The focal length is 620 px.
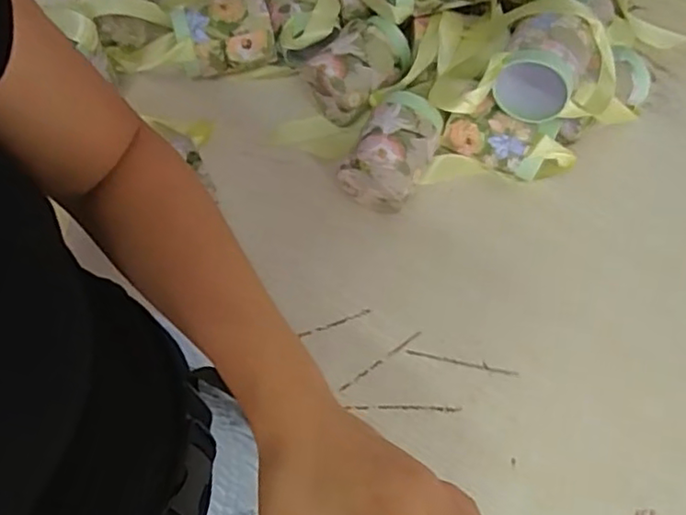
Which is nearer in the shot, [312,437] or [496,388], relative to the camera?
[312,437]

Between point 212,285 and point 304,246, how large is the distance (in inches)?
11.17

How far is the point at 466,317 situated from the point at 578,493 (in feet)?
0.569

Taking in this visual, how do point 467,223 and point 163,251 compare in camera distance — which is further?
point 467,223

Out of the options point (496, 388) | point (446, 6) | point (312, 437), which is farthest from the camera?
point (446, 6)

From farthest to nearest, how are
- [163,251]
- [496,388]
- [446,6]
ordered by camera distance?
[446,6]
[496,388]
[163,251]

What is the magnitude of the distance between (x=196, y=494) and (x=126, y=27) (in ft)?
1.598

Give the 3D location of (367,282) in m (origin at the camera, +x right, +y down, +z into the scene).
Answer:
(0.023, 0.024, 0.588)

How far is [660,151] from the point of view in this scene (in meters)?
0.652

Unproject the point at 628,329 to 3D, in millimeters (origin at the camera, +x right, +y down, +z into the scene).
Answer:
(265, 67, 575)

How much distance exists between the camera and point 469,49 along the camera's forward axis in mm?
608

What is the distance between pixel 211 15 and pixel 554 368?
47.4 cm

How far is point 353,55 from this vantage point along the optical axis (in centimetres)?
60.4

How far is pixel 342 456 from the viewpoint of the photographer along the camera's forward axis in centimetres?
27.2

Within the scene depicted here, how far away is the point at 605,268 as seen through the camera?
591mm

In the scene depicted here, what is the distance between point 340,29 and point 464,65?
0.440 feet

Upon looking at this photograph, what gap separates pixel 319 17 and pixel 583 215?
328mm

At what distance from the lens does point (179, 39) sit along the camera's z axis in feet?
2.009

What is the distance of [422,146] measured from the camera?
578 mm

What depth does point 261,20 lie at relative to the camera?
24.56 inches

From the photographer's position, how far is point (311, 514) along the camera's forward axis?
0.863ft

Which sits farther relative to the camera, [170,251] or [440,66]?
[440,66]

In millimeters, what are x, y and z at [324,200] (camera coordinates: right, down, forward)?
(-19, -58, 624)
